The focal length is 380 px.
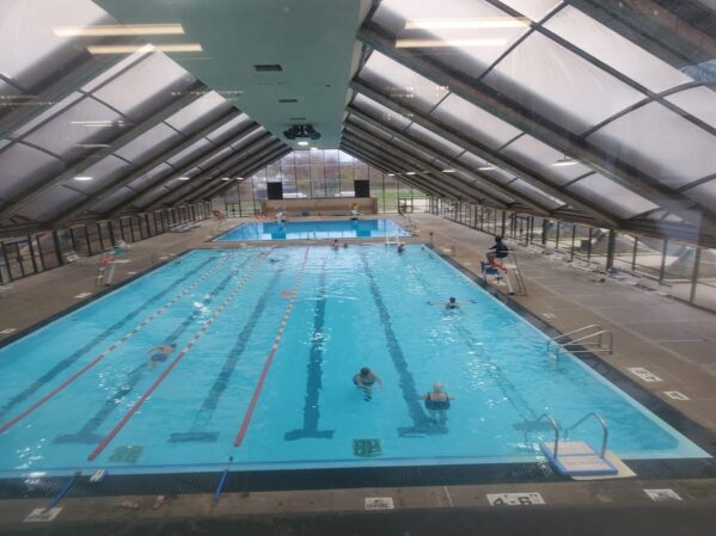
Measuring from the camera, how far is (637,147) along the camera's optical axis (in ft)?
25.7

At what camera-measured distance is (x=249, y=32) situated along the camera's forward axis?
18.2 feet

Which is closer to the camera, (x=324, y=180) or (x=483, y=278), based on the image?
(x=483, y=278)

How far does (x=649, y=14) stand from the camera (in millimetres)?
3994

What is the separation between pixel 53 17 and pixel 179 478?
22.7 ft

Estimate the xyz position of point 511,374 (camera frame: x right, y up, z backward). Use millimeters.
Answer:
(3367, -2320, -8752)

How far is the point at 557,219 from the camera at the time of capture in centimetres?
1663

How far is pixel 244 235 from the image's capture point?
2882cm

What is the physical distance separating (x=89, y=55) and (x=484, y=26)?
630cm

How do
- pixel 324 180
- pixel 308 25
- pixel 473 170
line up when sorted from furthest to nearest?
pixel 324 180 → pixel 473 170 → pixel 308 25

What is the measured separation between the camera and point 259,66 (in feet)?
23.8

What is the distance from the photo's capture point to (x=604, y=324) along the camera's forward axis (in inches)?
408

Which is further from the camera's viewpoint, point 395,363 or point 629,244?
point 629,244

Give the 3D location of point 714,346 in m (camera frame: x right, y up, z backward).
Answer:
(7.89, -1.71, -8.91)

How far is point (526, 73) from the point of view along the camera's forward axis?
7002mm

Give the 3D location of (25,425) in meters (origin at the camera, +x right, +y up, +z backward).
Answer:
(-5.98, -2.81, -6.81)

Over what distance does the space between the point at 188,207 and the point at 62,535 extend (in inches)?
1391

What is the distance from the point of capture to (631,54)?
537 cm

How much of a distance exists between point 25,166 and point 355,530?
45.2 ft

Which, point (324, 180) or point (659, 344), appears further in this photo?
point (324, 180)

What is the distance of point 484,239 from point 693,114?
699 inches

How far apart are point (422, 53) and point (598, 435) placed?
7.01 m

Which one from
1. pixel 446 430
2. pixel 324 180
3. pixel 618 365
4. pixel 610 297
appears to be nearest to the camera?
pixel 446 430
